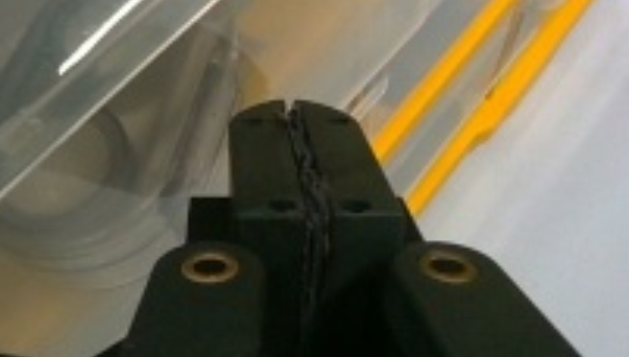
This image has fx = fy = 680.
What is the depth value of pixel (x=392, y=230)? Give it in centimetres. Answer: 8.5 cm.
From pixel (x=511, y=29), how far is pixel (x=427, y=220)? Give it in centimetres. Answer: 10.6 cm.
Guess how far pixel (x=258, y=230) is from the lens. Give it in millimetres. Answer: 83 mm.
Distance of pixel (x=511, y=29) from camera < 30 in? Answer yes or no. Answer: Yes.
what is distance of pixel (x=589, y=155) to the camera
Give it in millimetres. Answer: 378 mm.
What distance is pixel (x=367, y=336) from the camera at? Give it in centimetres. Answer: 8.8 cm.
